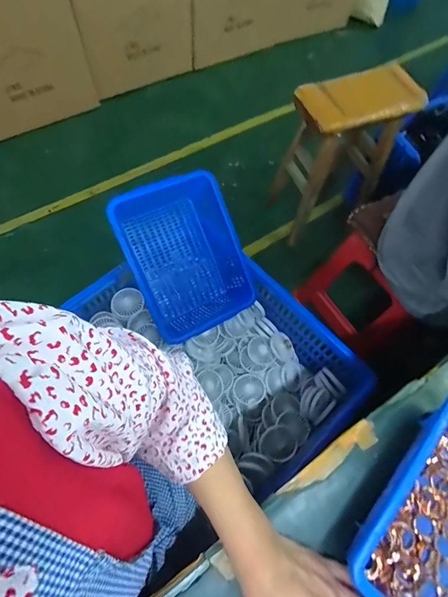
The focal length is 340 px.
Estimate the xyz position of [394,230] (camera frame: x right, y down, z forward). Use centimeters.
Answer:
(38.9, -15.7, 78.2)

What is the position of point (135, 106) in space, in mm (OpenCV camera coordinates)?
(-430, -929, 1653)

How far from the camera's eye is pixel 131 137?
1.672m

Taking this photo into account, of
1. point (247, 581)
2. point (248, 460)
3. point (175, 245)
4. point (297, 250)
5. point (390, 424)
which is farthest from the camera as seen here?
point (297, 250)

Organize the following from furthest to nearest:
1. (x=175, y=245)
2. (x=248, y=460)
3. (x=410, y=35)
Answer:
(x=410, y=35) > (x=175, y=245) > (x=248, y=460)

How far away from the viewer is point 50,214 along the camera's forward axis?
138.4 cm

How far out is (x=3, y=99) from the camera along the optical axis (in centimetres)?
134.4

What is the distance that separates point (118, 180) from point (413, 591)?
59.66 inches

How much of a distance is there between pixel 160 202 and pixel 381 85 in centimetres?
71.5

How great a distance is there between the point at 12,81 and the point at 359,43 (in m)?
1.735

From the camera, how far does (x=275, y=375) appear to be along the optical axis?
3.123 ft

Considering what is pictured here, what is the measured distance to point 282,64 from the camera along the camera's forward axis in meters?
1.677

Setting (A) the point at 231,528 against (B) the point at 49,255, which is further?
(B) the point at 49,255

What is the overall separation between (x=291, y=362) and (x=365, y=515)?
0.595 m

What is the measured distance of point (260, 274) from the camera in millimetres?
954

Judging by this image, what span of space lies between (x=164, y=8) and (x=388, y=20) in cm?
129.8

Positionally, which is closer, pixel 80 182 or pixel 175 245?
pixel 175 245

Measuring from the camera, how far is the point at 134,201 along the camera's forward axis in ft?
2.697

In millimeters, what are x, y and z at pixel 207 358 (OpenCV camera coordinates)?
(-45, 165, 933)

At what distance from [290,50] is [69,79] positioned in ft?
3.565

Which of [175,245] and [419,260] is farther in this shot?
[175,245]

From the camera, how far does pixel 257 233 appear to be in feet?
4.654

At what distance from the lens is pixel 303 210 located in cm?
124.8
